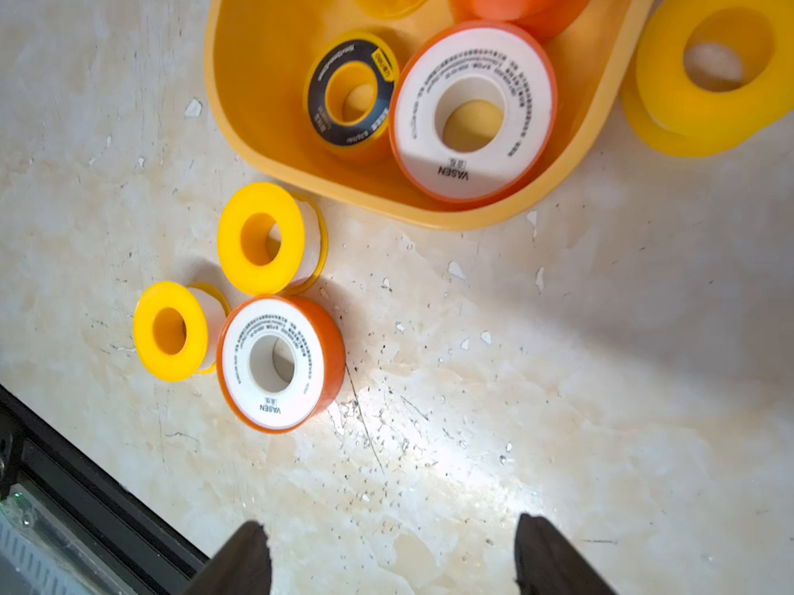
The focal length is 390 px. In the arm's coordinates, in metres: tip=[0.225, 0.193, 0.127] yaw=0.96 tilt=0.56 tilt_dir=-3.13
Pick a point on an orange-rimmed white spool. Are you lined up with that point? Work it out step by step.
Orange-rimmed white spool: at (280, 372)
Spot straight below the gripper: (474, 419)
Error right in the picture ≈ -0.110 m
Error up in the picture ≈ 0.019 m
Picture right, in the arm's axes = (cos(yaw), sin(yaw)) = (cos(0.96), sin(0.96)) = (0.574, 0.819)
Picture up, in the arm's axes = (-sin(yaw), cos(yaw)) = (-0.819, 0.574)
Move = error right * picture right + error up * picture up = -0.110 * (0.574, 0.819) + 0.019 * (-0.819, 0.574) = (-0.079, -0.079) m
Goal = tip + move = (0.225, 0.193) + (-0.079, -0.079) = (0.146, 0.114) m
Length of the move = sqrt((-0.079)^2 + (-0.079)^2) = 0.112 m
Lined up (within 0.02 m)? 0.112 >= 0.02, so no
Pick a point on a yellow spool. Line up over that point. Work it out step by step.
Yellow spool: at (272, 241)
Spot straight below the gripper: (474, 419)
Error right in the picture ≈ -0.116 m
Error up in the picture ≈ 0.091 m
Picture right, in the arm's axes = (cos(yaw), sin(yaw)) = (cos(0.96), sin(0.96)) = (0.574, 0.819)
Picture up, in the arm's axes = (-sin(yaw), cos(yaw)) = (-0.819, 0.574)
Move = error right * picture right + error up * picture up = -0.116 * (0.574, 0.819) + 0.091 * (-0.819, 0.574) = (-0.141, -0.043) m
Goal = tip + move = (0.225, 0.193) + (-0.141, -0.043) = (0.084, 0.150) m
Length of the move = sqrt((-0.141)^2 + (-0.043)^2) = 0.147 m
Lined up already (within 0.02 m)? 0.147 >= 0.02, so no
